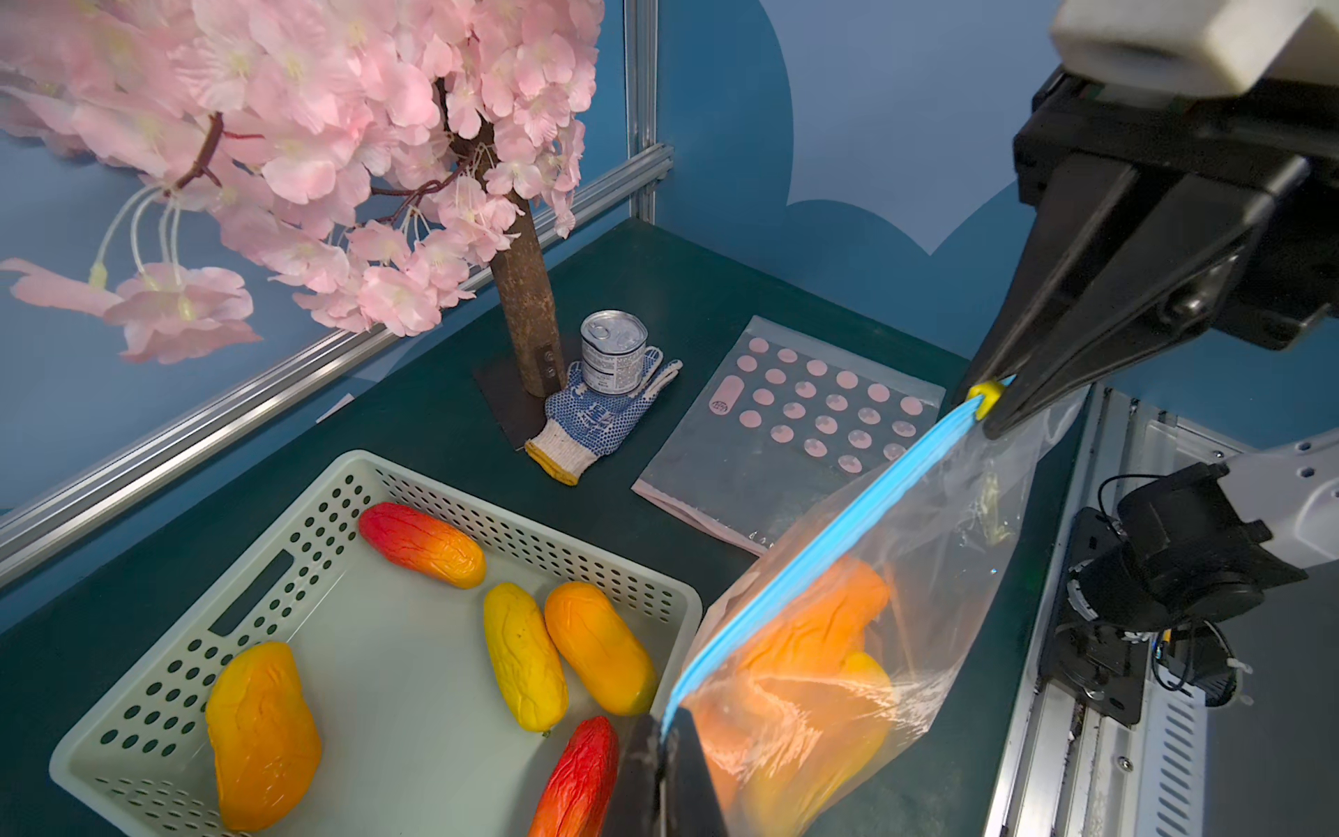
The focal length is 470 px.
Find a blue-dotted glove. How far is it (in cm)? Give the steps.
Location: (593, 420)
Edge pixels: (568, 380), (630, 430)
Span in pixels = √((630 - 568)² + (430 - 380)²) = 80 px
Real span ≈ 9.4 cm
Distance = focal length × real span / span in pixels = 470 × 9.4 / 80 = 55.2 cm
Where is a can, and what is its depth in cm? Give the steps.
Location: (611, 329)
Edge pixels: (582, 352), (644, 352)
Span in pixels = 644 - 582 = 62 px
Real span ≈ 6.9 cm
Distance = focal length × real span / span in pixels = 470 × 6.9 / 62 = 52.3 cm
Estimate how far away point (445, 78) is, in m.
0.271
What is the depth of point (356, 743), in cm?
35.0
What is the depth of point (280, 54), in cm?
16.7
